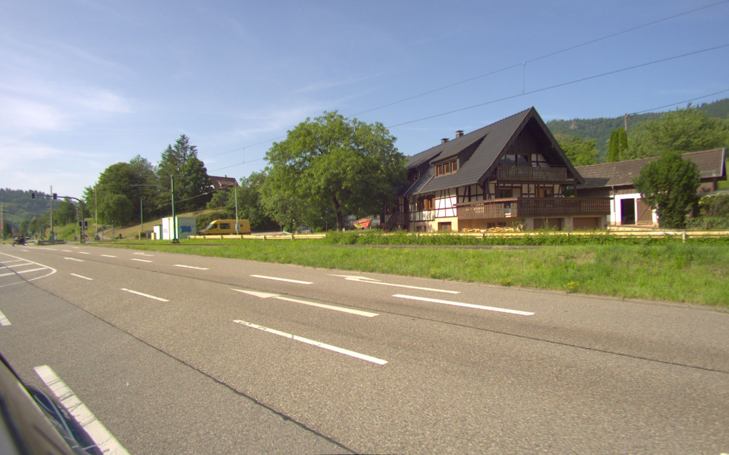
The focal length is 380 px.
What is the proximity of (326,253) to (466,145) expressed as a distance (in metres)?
21.7

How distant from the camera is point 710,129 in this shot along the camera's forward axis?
42537 millimetres

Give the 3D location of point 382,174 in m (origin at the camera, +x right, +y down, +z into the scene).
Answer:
(2.20, -4.60, 34.84)

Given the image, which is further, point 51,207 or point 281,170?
point 51,207

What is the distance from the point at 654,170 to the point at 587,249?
20645 mm

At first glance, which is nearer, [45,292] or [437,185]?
[45,292]

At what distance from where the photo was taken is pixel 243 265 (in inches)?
516

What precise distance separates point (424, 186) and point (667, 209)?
1722cm

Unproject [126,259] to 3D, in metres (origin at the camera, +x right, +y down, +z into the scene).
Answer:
(-10.31, 1.44, 16.82)

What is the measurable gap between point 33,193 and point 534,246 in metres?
55.0

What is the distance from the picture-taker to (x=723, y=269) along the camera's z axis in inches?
300

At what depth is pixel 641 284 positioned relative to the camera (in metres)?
7.40

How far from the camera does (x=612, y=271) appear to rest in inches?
324

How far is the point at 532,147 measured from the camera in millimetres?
30291

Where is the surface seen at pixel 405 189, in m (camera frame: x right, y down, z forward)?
(4.60, -3.50, 37.48)

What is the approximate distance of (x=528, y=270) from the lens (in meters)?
8.99

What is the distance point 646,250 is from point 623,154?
3109 centimetres

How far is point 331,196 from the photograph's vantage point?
4051 cm

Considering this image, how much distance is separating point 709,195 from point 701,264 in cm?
2191

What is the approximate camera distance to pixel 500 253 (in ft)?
34.5

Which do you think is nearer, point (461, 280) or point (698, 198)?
point (461, 280)

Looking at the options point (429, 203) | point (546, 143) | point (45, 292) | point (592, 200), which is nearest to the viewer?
point (45, 292)

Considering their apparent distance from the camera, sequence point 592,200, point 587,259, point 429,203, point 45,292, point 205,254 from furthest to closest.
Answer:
point 429,203 > point 592,200 > point 205,254 > point 587,259 > point 45,292
